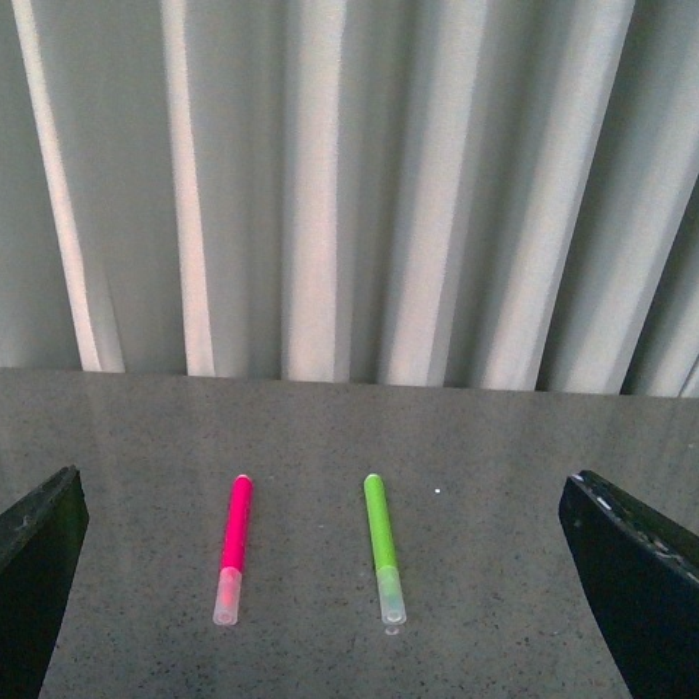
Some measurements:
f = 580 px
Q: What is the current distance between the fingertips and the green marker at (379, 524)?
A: about 36.7 cm
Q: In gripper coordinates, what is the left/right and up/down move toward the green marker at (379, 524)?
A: 7.8 cm to the right, 26.4 cm down
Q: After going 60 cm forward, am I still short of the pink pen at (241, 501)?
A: no
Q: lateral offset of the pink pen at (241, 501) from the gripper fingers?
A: 2.9 cm to the left
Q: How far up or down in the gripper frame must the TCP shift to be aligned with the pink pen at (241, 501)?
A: 26.4 cm down
